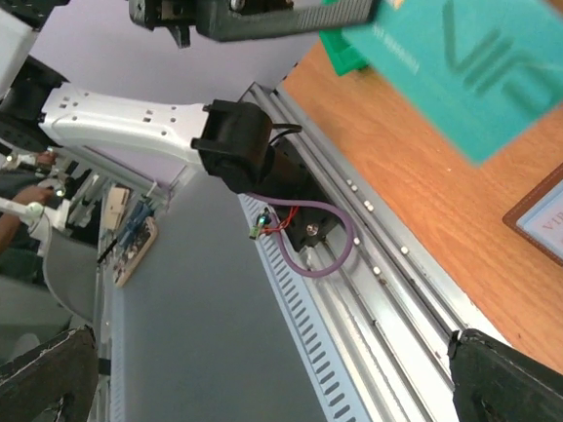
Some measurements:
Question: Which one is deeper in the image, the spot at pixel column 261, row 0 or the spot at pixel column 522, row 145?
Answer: spot at pixel column 522, row 145

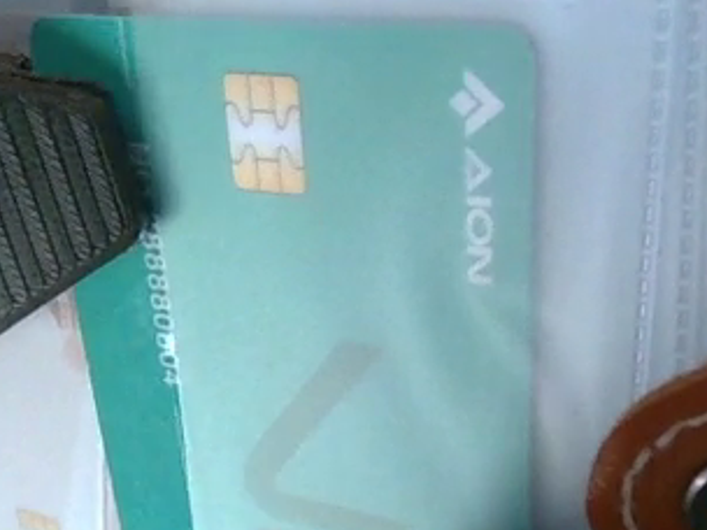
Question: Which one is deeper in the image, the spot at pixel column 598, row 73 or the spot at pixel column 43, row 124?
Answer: spot at pixel column 43, row 124

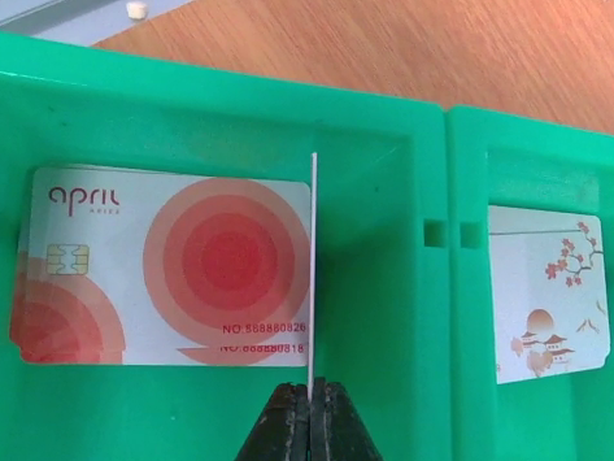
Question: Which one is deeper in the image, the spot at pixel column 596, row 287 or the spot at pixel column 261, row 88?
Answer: spot at pixel column 596, row 287

